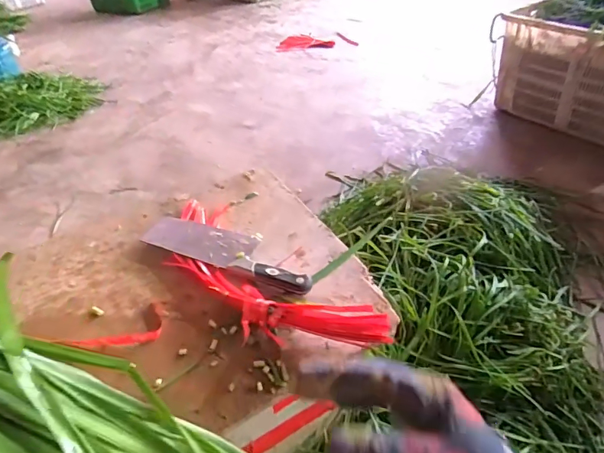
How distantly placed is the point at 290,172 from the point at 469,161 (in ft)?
2.145

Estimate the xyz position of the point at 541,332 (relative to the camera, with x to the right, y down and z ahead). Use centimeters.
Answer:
(46.3, 20.5, 83.8)

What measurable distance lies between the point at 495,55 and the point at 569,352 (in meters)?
1.285

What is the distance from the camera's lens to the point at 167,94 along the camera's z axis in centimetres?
210.4

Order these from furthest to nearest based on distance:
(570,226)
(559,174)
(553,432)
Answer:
(559,174)
(570,226)
(553,432)

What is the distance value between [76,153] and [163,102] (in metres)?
0.510

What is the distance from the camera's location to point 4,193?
1422 millimetres

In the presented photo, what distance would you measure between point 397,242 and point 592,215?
2.433ft

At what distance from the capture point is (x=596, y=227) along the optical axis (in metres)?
1.219

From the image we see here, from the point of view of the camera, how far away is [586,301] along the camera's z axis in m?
1.015

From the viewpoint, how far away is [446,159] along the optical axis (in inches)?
61.60

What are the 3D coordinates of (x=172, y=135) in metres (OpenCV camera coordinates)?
(-0.521, -0.367, 1.742)

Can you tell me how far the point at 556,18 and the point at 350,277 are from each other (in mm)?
1410

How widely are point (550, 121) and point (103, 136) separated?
5.645ft

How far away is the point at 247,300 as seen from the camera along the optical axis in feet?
1.820

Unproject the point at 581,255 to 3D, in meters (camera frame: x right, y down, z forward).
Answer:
(0.715, 0.073, 1.109)

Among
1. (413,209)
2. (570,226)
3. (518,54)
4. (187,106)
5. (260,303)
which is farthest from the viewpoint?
(187,106)

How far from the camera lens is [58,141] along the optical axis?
1744 mm

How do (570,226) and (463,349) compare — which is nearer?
(463,349)

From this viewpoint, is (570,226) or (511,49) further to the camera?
(511,49)

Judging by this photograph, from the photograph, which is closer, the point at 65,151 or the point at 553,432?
the point at 553,432

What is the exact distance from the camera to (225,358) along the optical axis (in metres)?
0.511

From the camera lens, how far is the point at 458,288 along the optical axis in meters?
0.818
